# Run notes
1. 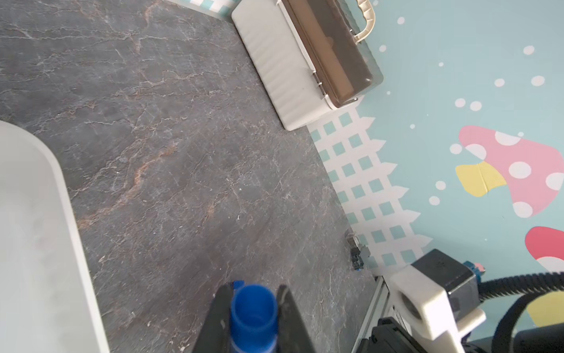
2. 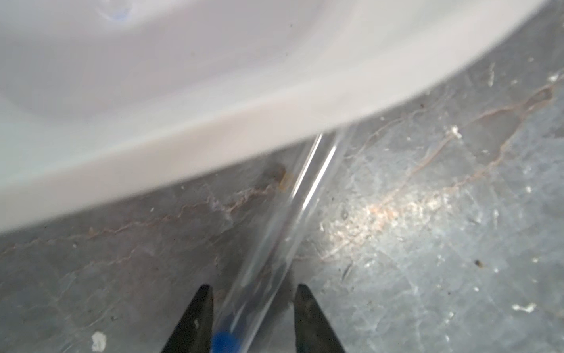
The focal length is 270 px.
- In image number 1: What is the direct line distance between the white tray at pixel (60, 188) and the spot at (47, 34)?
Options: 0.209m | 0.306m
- 0.209m
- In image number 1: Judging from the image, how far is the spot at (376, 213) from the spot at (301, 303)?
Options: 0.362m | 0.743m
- 0.362m
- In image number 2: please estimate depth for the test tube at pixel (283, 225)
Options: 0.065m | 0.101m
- 0.101m
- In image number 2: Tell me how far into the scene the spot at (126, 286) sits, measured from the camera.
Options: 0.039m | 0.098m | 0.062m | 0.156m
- 0.098m
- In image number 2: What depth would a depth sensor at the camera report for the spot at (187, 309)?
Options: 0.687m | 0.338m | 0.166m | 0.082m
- 0.082m
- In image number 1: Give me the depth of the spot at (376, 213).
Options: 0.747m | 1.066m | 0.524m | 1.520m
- 0.747m
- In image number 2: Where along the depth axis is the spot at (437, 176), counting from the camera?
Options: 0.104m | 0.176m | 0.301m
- 0.104m
